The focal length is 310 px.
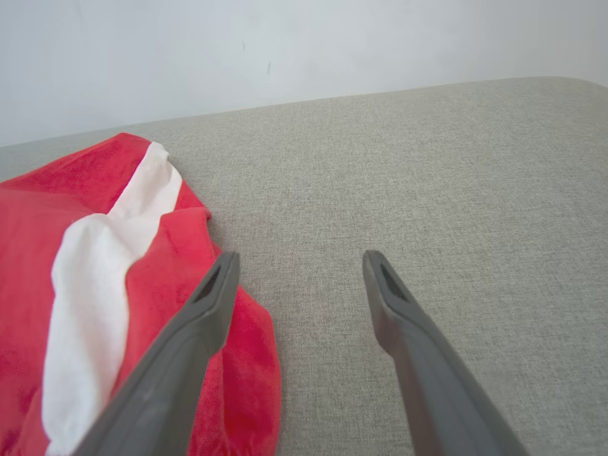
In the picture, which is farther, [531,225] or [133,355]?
[531,225]

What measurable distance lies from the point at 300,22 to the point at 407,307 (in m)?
0.48

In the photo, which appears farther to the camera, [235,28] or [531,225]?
[235,28]

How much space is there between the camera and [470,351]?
144mm

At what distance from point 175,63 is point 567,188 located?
52.9 centimetres

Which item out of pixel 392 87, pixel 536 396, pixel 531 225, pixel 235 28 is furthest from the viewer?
pixel 392 87

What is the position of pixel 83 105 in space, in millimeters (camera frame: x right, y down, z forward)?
(-386, -215, 537)

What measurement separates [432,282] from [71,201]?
209 mm

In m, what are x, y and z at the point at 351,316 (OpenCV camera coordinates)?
(0.025, 0.046, 0.161)

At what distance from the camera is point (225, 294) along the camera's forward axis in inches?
3.48

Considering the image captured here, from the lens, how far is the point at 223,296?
87 millimetres

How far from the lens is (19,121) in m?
0.56

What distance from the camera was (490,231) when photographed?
0.18m

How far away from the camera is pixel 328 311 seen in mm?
164

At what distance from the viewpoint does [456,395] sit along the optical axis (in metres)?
0.06

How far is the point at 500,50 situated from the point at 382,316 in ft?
1.79

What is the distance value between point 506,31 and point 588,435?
0.52 m

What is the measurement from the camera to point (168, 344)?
0.07 metres

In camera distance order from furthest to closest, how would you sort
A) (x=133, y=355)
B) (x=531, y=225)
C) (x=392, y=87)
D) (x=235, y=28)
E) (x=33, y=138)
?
(x=33, y=138)
(x=392, y=87)
(x=235, y=28)
(x=531, y=225)
(x=133, y=355)

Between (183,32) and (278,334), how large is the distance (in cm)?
48.3

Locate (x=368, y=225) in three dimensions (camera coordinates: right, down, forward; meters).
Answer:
(0.041, -0.002, 0.199)

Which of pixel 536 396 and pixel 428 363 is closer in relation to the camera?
pixel 428 363

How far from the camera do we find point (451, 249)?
18.0cm
